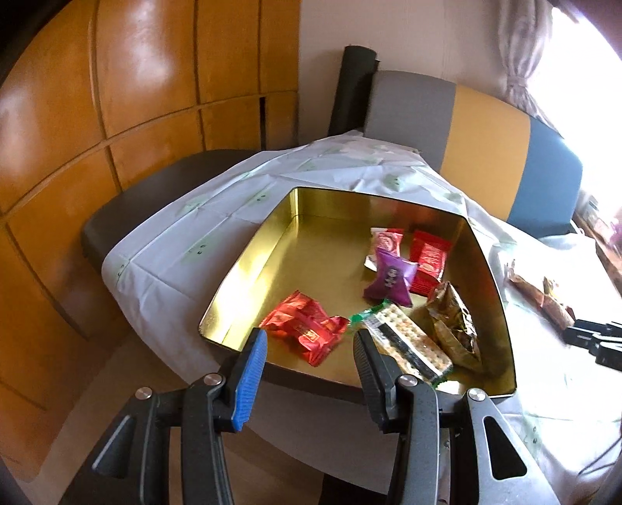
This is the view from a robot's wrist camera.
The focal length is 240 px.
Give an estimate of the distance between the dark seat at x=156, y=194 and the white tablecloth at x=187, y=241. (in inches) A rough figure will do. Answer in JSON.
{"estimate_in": 10}
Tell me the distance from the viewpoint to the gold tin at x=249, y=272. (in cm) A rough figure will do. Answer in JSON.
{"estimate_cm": 26}
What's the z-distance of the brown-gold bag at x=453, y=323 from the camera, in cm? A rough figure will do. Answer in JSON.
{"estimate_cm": 20}
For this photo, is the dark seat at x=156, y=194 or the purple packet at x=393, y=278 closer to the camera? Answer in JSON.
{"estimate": "purple packet"}
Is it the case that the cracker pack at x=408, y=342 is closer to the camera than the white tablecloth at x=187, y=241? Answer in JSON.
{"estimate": true}
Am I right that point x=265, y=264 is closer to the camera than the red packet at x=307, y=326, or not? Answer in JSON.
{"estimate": false}
